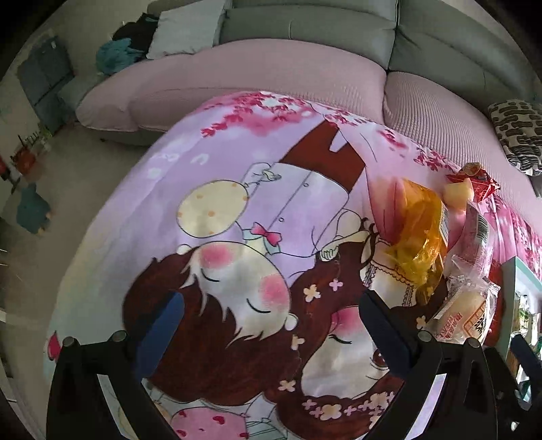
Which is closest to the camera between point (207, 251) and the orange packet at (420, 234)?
orange packet at (420, 234)
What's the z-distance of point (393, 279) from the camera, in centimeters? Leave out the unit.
15.6
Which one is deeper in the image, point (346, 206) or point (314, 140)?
point (314, 140)
